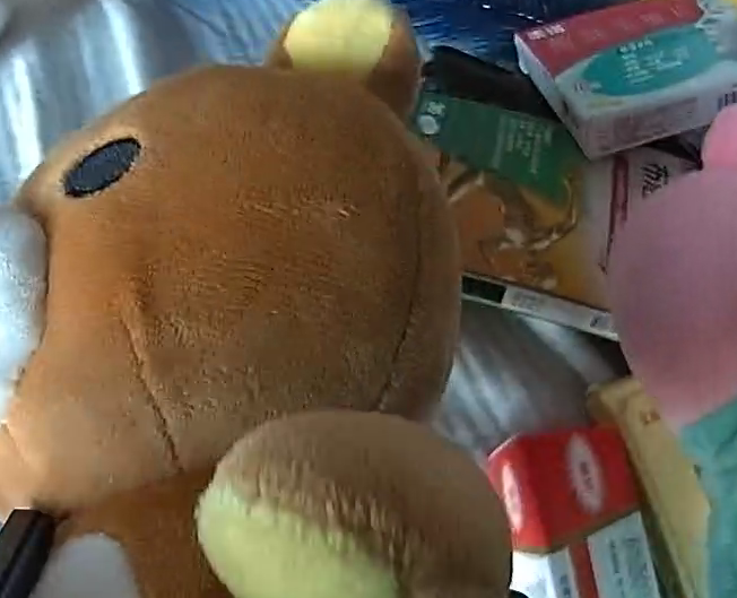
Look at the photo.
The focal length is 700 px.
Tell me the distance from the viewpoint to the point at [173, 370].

approximately 3.8 inches

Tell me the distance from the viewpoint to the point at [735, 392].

approximately 6.6 inches

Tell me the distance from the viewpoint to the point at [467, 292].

approximately 9.3 inches

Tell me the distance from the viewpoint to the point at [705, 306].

approximately 6.9 inches

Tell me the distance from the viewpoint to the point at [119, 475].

approximately 3.8 inches

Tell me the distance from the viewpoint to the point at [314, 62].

approximately 5.9 inches

